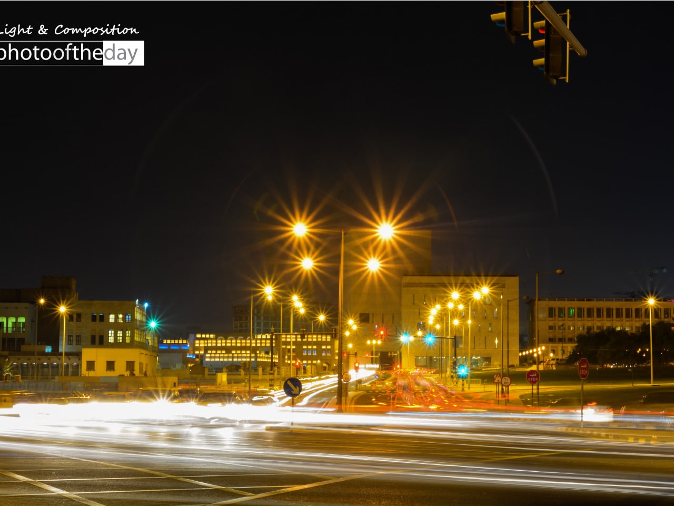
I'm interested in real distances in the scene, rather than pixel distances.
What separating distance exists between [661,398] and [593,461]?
27.9 m

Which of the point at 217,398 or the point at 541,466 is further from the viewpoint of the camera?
the point at 217,398

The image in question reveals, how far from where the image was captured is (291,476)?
15.8 metres

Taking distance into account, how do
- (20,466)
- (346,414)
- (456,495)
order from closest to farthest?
1. (456,495)
2. (20,466)
3. (346,414)

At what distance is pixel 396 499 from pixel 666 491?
203 inches

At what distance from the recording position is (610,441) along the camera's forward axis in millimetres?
25609

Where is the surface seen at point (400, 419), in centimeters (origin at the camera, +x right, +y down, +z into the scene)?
(296, 777, 3578)

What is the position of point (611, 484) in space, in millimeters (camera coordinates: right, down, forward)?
(5379, 4524, 15031)

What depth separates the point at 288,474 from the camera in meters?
16.1

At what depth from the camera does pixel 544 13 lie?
11.2 metres

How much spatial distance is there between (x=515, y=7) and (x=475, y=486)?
8.89 metres

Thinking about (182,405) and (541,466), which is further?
(182,405)

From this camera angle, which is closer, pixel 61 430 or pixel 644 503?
pixel 644 503

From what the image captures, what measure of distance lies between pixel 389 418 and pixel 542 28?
26.9 metres

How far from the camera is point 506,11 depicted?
10164mm

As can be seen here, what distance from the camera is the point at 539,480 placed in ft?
50.9

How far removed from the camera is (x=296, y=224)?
111 ft

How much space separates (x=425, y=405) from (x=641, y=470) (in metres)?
35.1

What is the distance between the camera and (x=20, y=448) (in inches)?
837

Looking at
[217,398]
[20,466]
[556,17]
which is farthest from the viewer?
[217,398]

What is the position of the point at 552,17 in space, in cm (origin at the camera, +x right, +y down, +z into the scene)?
(318, -348, 1134)

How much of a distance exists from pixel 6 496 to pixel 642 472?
1298cm

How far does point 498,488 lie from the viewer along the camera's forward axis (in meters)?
14.4
